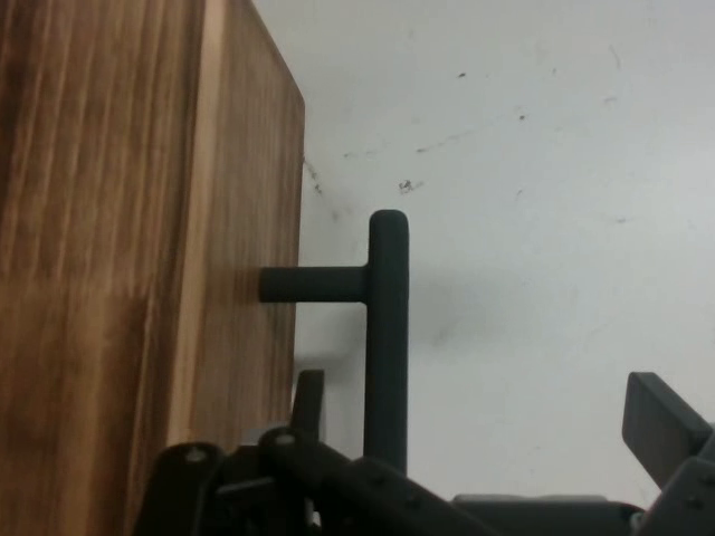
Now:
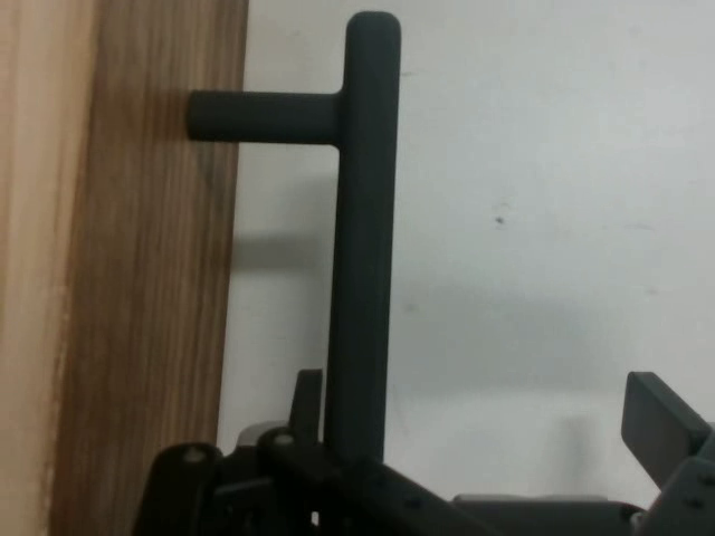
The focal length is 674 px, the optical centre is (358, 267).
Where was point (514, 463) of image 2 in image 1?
out of view
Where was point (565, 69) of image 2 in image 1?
out of view
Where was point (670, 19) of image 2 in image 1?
out of view
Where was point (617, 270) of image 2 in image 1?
out of view
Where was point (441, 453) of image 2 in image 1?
out of view
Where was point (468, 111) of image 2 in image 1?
[685, 244]
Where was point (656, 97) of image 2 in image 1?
out of view
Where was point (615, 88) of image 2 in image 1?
out of view
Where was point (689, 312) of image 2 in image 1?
out of view
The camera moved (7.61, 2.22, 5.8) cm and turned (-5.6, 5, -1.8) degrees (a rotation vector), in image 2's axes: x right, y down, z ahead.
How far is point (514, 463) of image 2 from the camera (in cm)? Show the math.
Match in image 1: out of view, so can't triangulate
Estimated depth ≈ 22.8 cm
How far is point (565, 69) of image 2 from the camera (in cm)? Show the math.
Match in image 1: out of view, so can't triangulate
Estimated depth ≈ 24.6 cm
